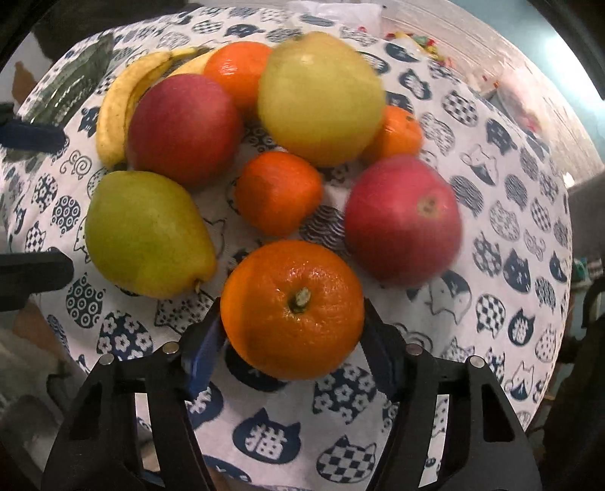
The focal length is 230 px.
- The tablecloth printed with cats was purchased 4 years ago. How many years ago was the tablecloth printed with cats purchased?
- The tablecloth was purchased 4 years ago.
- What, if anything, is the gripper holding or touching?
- An orange citrus fruit
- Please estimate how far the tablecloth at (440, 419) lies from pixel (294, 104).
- 21.7 centimetres
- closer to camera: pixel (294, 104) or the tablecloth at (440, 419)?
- pixel (294, 104)
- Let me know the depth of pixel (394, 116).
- 12.1 centimetres
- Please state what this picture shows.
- The picture shows a gripper around an orange citrus fruit, with assorted other fruit on a cloth patterned with cats.
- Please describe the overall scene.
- A variety of red, orange, yellow and green fruit is arranged on a white cloth printed with dark blue cat designs. A black gripper reaches in from the bottom of the view, with its jaws on either side of an orange citrus fruit. Other items are partly visible in the background beyond the cloth.
